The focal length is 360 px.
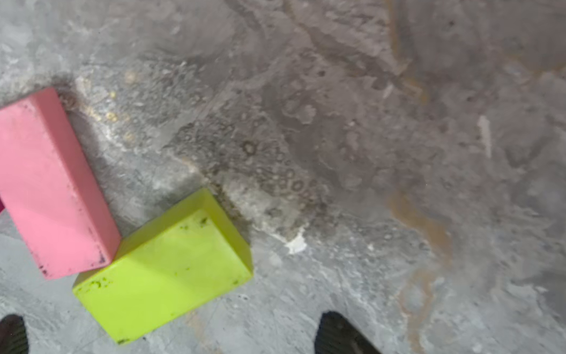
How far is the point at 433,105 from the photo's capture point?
0.127 m

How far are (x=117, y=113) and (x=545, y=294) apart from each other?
0.159 m

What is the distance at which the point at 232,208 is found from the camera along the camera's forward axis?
13.2 cm

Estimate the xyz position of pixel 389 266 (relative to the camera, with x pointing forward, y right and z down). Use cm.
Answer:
(15.0, 3.5, 2.9)

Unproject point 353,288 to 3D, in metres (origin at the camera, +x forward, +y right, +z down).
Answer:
(0.152, 0.023, 0.037)

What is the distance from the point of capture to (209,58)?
0.109m

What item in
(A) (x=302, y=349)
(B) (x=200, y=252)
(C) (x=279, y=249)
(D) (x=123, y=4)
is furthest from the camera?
(A) (x=302, y=349)

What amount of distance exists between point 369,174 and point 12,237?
0.449ft

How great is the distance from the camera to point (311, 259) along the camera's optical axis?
145mm

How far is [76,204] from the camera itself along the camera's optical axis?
10.7cm

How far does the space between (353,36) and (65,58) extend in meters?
0.091

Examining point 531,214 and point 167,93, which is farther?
point 531,214

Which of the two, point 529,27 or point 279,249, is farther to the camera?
point 279,249

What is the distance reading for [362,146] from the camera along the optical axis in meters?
0.129

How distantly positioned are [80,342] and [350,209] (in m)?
0.126

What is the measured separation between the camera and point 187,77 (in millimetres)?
110

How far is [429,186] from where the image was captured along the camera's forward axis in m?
0.138

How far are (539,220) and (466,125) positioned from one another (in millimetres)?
41

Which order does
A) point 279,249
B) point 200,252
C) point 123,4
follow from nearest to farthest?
1. point 123,4
2. point 200,252
3. point 279,249

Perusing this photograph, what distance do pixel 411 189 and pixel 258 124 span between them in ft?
0.179

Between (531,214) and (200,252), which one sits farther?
(531,214)

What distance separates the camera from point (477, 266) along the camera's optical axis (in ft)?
0.504

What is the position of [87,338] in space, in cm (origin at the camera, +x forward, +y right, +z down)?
(14.9, -8.6, 6.7)
